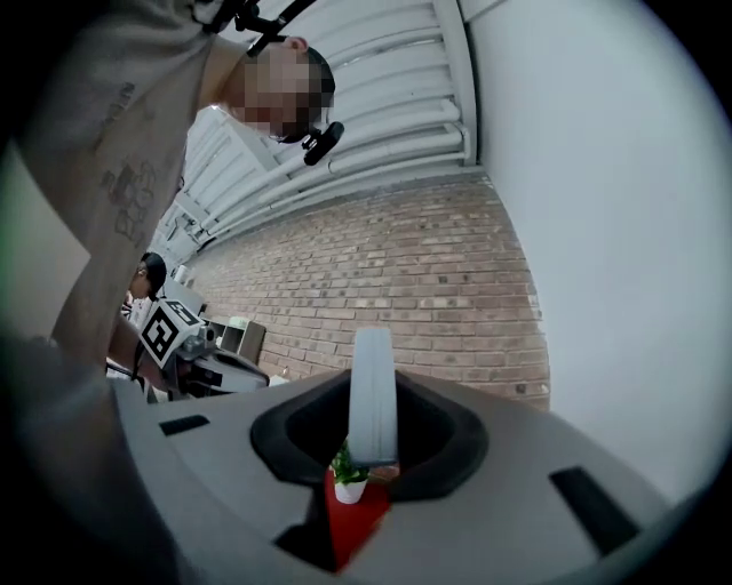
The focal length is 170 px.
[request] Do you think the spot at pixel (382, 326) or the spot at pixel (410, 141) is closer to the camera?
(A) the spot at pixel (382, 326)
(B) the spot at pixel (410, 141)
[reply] (A)
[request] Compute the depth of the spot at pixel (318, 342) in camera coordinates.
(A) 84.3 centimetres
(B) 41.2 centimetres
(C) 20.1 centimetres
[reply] (A)
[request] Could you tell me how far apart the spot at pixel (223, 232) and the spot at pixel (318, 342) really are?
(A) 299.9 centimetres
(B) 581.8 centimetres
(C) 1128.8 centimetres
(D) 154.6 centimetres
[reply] (A)
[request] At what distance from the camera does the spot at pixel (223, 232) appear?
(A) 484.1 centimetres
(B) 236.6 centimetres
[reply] (B)
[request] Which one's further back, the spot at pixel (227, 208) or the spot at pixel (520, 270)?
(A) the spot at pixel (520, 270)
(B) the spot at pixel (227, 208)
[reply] (B)
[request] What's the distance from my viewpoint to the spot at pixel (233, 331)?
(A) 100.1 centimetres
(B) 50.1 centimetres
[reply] (A)
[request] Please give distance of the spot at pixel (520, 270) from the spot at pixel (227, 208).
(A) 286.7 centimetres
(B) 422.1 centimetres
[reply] (A)
